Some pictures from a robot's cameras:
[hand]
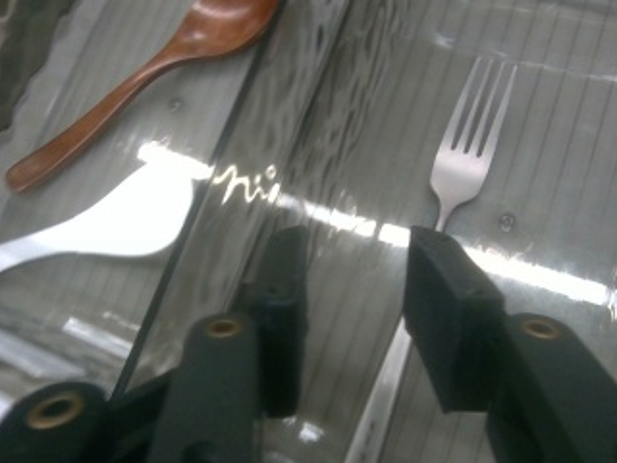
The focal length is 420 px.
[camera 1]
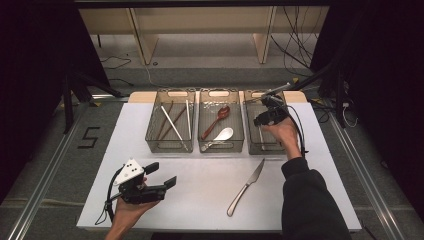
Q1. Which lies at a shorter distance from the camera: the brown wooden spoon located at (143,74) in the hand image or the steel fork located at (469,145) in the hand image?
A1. The brown wooden spoon located at (143,74) in the hand image and the steel fork located at (469,145) in the hand image differ in depth, and the closer of them is the steel fork.

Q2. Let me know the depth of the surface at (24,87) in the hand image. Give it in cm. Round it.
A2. From where the picture was taken, the surface at (24,87) in the hand image is about 25 cm away.

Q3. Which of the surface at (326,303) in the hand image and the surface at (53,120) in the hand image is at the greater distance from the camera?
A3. Ranking the surface at (326,303) in the hand image and the surface at (53,120) in the hand image by depth, the farther comes out as the surface at (53,120) in the hand image.

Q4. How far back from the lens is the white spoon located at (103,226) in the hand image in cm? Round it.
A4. The white spoon located at (103,226) in the hand image sits 20 cm from the camera.

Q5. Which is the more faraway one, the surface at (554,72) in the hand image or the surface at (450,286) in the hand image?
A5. Of the surface at (554,72) in the hand image and the surface at (450,286) in the hand image, the more distant from the viewpoint is the surface at (554,72) in the hand image.

